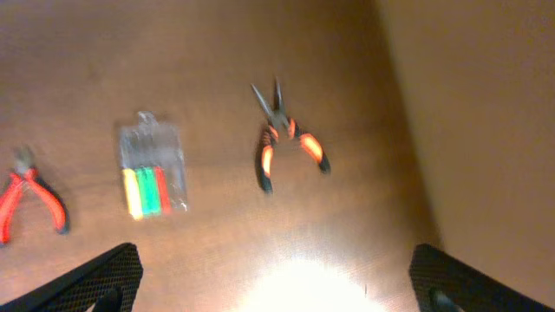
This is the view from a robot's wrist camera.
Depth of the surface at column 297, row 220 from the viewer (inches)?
Estimated at 15.9in.
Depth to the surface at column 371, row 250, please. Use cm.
The camera is 42.9cm from the surface at column 371, row 250.
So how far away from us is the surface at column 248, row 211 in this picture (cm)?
Its depth is about 38.9cm.
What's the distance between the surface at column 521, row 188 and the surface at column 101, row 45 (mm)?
It's about 582mm.
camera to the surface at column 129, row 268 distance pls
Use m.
0.089m or so.
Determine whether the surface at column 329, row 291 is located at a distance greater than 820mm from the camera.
no
